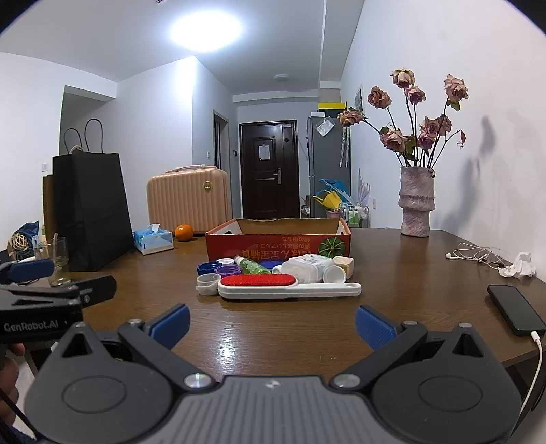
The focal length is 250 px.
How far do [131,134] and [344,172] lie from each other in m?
2.98

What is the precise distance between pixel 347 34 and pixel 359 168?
5.190 ft

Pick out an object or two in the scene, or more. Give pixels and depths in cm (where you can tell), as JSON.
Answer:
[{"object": "narrow handle", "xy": [338, 289], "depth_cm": 38.9}, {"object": "green bottle", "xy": [254, 266], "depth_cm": 47.3}, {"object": "clear cup", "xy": [207, 283]}, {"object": "white bottle", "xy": [309, 266], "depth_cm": 42.5}, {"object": "open red cardboard box", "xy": [278, 239], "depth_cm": 54.3}, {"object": "bench", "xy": [273, 338], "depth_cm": 29.8}]

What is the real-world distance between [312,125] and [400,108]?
2.01 meters

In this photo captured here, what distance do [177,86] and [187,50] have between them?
0.52m

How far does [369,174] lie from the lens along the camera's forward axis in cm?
221.4

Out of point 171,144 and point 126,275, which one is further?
point 171,144

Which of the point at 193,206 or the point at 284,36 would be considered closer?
the point at 193,206

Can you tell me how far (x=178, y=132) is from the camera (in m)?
2.82

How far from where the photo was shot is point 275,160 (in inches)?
193.99

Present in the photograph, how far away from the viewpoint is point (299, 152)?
483.5cm

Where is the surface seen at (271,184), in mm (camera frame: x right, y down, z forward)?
(-62, -1248, 5065)

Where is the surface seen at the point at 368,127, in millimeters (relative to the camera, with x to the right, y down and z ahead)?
(886, -1121, 2085)

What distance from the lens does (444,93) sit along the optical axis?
0.71 metres

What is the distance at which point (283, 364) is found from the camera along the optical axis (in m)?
0.25

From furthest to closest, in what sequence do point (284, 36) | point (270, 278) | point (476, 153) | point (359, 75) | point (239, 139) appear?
point (239, 139)
point (284, 36)
point (359, 75)
point (476, 153)
point (270, 278)

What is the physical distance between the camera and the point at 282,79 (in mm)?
3707

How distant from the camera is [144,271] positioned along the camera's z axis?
54.1 centimetres
